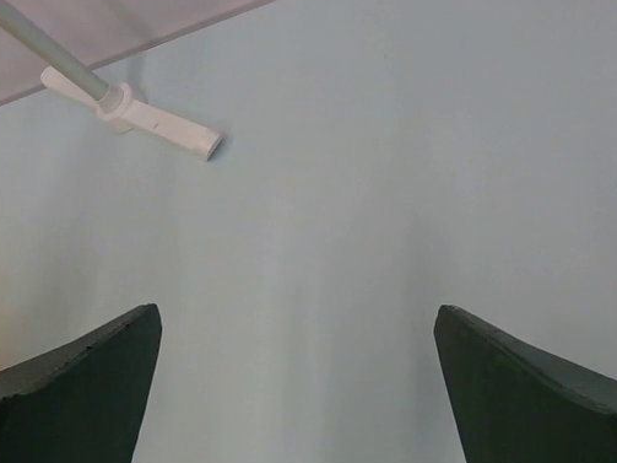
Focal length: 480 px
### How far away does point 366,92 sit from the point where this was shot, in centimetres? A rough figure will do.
About 47 centimetres

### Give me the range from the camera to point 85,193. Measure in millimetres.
About 574 millimetres

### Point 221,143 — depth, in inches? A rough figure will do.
About 20 inches

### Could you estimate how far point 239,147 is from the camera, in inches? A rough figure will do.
About 20 inches

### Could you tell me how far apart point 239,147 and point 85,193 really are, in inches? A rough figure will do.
About 8 inches

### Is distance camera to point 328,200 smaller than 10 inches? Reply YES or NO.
NO

